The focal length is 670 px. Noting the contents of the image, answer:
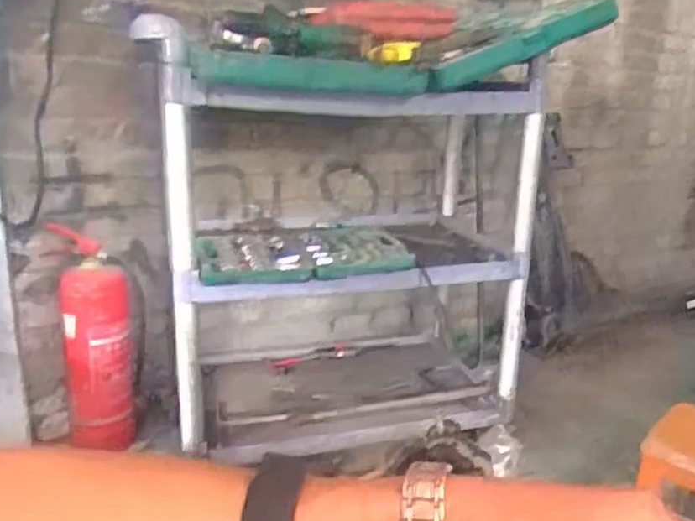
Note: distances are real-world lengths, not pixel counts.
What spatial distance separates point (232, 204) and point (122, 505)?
130.1 centimetres

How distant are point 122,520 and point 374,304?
1539 millimetres

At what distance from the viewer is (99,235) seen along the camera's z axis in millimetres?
1471

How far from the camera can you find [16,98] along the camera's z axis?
131.3 cm

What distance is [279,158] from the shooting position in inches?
63.51

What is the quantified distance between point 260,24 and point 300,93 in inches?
6.99

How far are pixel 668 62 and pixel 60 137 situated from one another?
203.0 centimetres

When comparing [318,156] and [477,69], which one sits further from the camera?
[318,156]

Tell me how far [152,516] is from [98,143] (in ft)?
3.806

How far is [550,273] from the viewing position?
1819mm

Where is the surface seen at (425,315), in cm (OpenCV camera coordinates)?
(23.0, 15.9, 193.1)

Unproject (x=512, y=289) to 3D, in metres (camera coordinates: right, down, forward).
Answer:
(0.339, 0.059, 1.347)

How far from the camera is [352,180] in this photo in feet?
5.549

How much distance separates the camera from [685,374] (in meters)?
1.856

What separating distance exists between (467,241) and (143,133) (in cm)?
70.0

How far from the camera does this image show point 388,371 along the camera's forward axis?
60.25 inches

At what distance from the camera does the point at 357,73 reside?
1.059 metres

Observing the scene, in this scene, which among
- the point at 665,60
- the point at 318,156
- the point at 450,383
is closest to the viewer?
the point at 450,383

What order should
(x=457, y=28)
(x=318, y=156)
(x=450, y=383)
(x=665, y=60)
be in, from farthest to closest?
(x=665, y=60) → (x=318, y=156) → (x=450, y=383) → (x=457, y=28)

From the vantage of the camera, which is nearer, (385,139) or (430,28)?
(430,28)

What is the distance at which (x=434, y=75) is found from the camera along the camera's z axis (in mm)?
1109

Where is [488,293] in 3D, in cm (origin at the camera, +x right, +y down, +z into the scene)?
(40.4, 9.3, 187.9)
